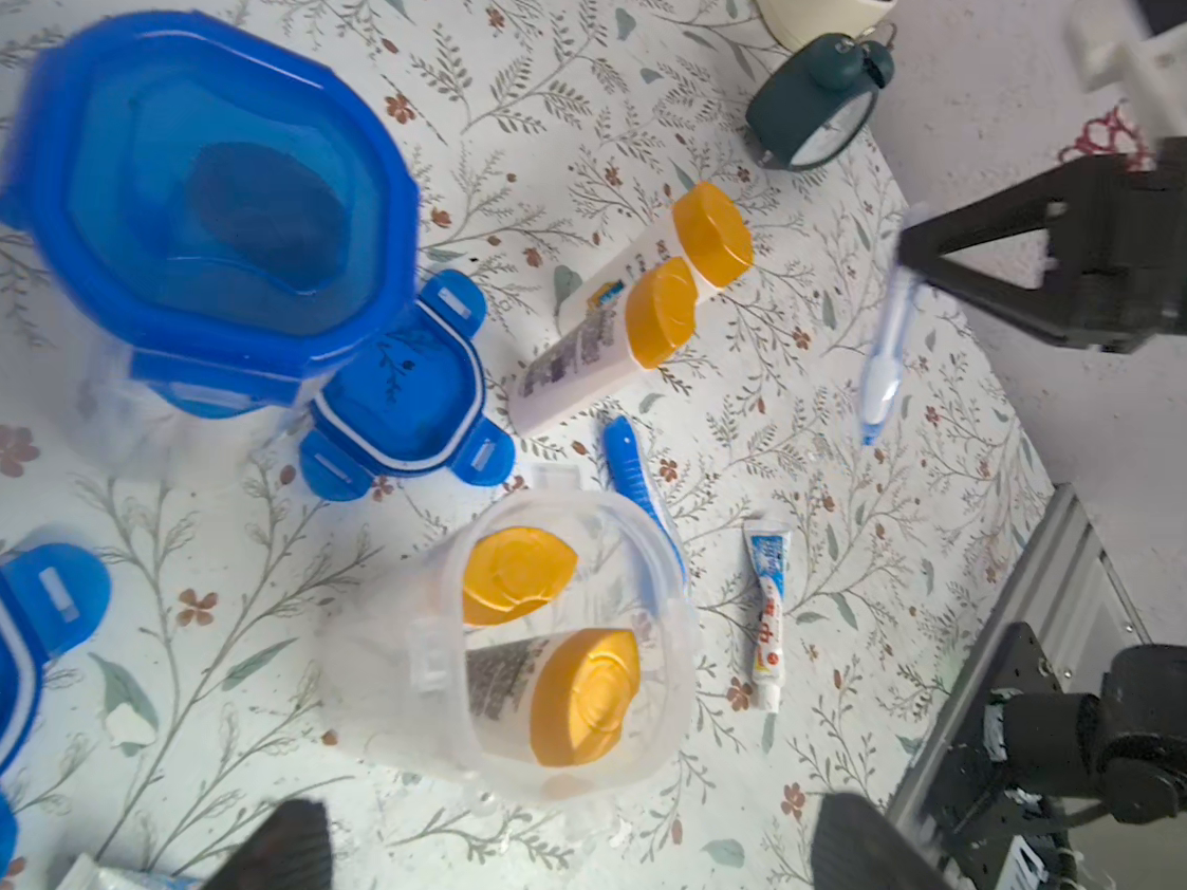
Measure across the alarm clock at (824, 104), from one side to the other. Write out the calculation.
Physical span ≈ 7.6 cm
Edge pixels: (782, 64), (856, 134)
Apparent span = √((856 - 782)² + (134 - 64)²) = 102 px
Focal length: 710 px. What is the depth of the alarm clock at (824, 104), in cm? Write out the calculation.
Depth = focal length × physical span / apparent span = 710 × 7.6 / 102 = 52.9 cm
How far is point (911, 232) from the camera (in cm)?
33.2
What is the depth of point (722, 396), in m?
0.44
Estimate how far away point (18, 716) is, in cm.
21.8
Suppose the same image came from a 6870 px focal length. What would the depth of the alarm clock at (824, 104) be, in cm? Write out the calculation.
Depth = focal length × physical span / apparent span = 6870 × 7.6 / 102 = 511.9 cm
